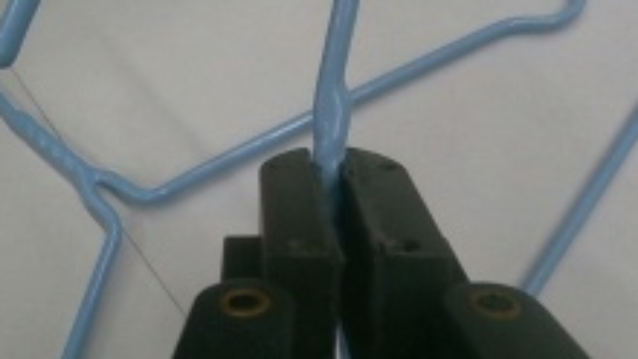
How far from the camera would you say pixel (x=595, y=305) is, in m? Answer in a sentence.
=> The depth of pixel (x=595, y=305) is 0.178m.
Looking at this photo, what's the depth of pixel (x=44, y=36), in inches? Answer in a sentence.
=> The camera is separated from pixel (x=44, y=36) by 8.1in.
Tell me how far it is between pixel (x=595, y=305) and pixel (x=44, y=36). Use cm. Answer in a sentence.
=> Pixel (x=595, y=305) and pixel (x=44, y=36) are 18.9cm apart.
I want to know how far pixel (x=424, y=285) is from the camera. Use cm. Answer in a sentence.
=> In camera coordinates, pixel (x=424, y=285) has a depth of 7.6cm.
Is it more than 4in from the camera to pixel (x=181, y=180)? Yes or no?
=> yes
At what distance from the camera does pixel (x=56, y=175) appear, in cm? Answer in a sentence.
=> Seen from the camera, pixel (x=56, y=175) lies at a depth of 18.6cm.
